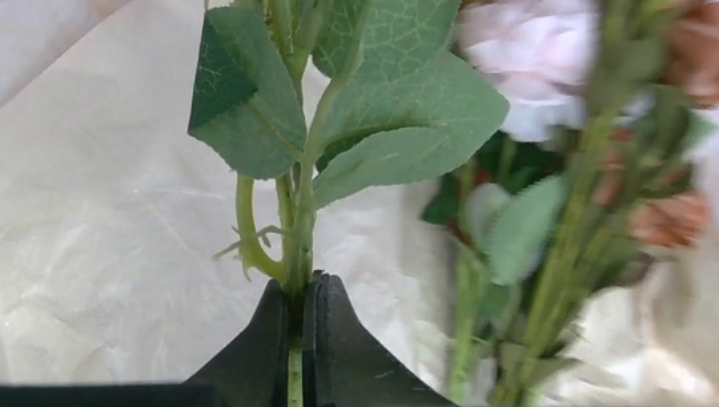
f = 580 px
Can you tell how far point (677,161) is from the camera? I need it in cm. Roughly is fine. It's about 27 cm away.
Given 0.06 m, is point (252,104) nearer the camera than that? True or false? False
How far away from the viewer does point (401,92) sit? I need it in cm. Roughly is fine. Its depth is about 11 cm.
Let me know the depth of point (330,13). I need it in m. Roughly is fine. 0.10 m.
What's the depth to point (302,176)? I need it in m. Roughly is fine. I'd say 0.11 m.
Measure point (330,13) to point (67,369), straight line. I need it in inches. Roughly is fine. approx 8 in
